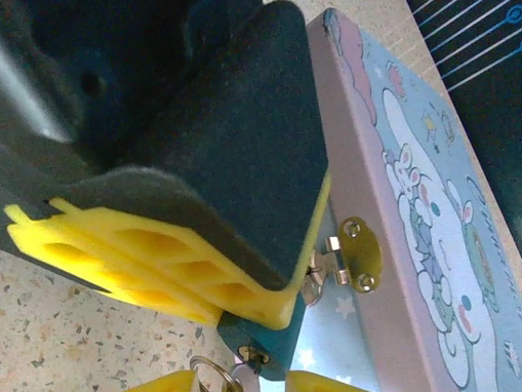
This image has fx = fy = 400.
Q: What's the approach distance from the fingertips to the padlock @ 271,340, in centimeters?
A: Roughly 0.7 centimeters.
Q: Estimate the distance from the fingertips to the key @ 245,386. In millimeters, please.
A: I'd put it at 4 millimeters.
